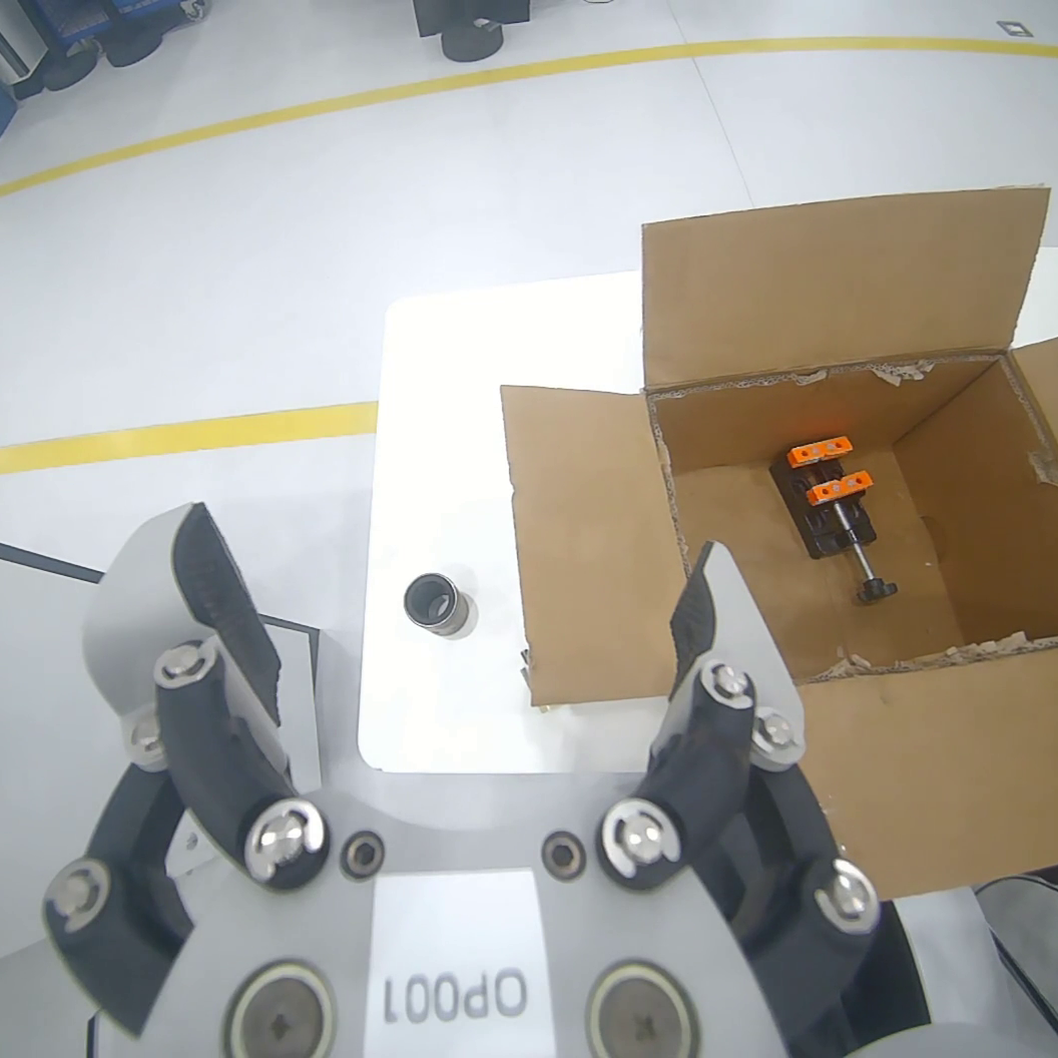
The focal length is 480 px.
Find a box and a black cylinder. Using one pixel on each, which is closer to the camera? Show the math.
Box: at (830, 299), depth ≈ 34.2 cm
Black cylinder: at (437, 605), depth ≈ 44.8 cm
Depths: 34.2 < 44.8
Closer to the camera: box
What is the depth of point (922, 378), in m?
0.38
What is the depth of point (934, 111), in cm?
146.9
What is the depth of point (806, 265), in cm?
33.1
